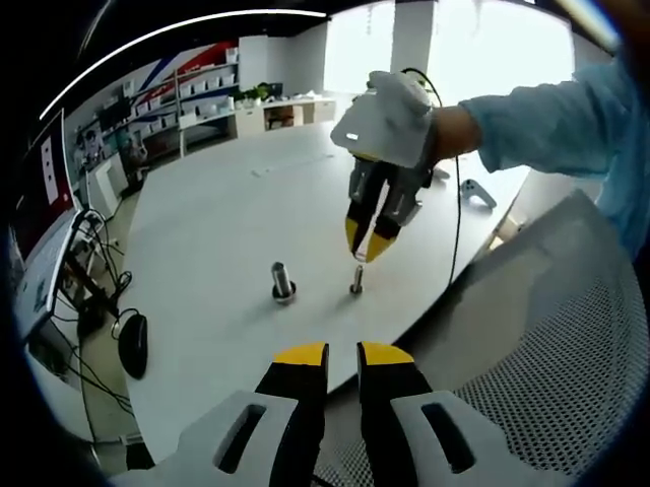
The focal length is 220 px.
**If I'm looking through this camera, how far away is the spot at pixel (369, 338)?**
26.6 cm

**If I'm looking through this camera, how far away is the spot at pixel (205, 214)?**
45.4 cm

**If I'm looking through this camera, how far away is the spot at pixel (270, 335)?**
26.2 cm

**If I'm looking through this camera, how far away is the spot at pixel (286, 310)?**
29.2 cm

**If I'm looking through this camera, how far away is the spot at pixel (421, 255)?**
38.4 cm

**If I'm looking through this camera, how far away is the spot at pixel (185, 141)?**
338.8 cm

